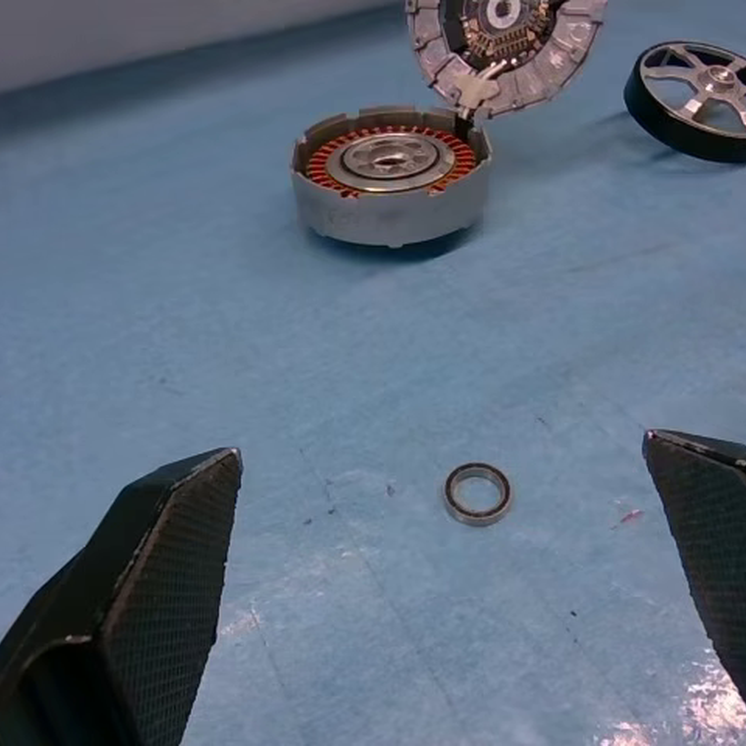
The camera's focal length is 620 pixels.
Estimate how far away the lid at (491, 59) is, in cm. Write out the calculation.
Actual size ≈ 7.1 cm
Endpoints: (418, 59), (583, 59)
Apparent size = 583 - 418 = 165 px
Distance = focal length × actual size / apparent size = 620 × 7.1 / 165 = 26.7 cm
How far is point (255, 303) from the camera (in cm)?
24.2
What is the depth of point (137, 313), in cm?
24.1
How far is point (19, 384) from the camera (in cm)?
21.7
